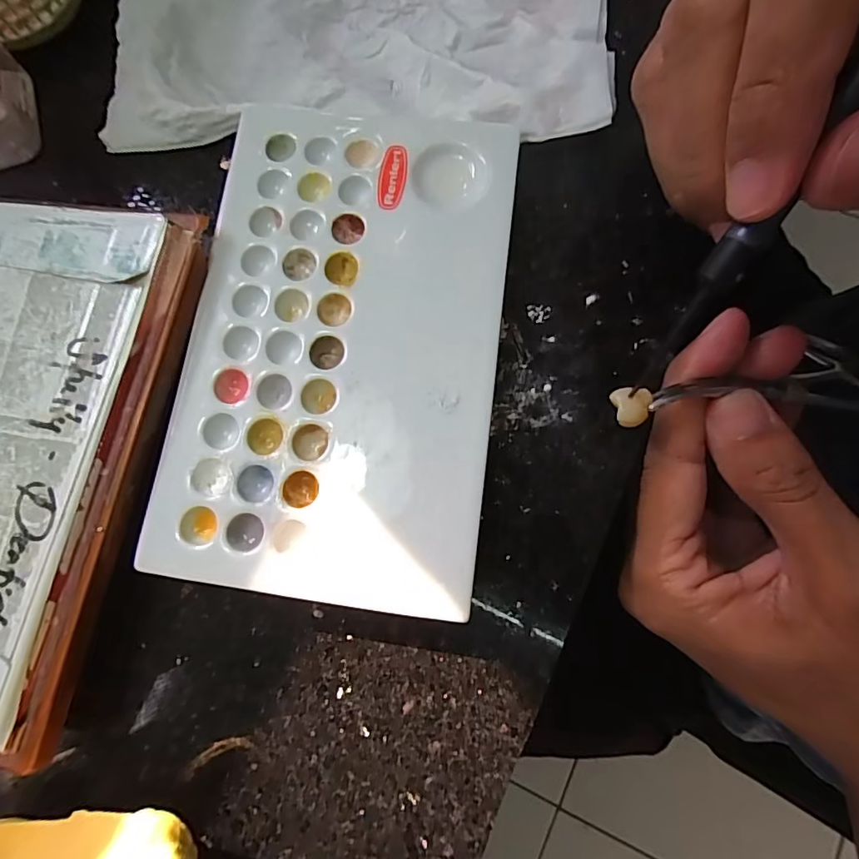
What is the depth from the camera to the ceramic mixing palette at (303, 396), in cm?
15.1
